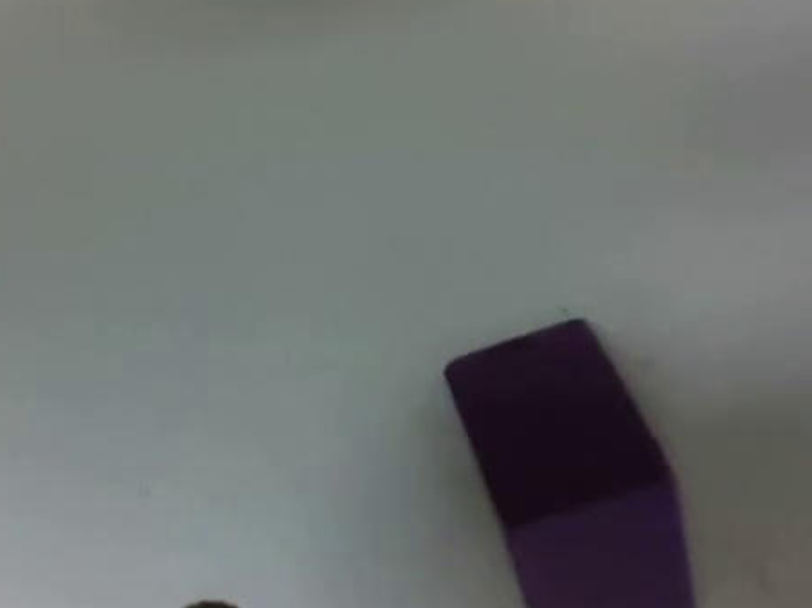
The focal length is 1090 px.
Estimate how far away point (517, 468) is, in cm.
18.9
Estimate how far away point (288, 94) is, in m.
0.22
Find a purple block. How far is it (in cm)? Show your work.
Position in the image: (573, 466)
Edges: (498, 513), (662, 455)
Size in pixels = sqrt((662 - 498)**2 + (513 - 455)**2) = 174 px
Physical size ~ 2.9 cm
Distance from the camera = focal length * physical size / size in pixels = 1090 * 2.9 / 174 = 18.2 cm
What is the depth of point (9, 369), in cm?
22.3
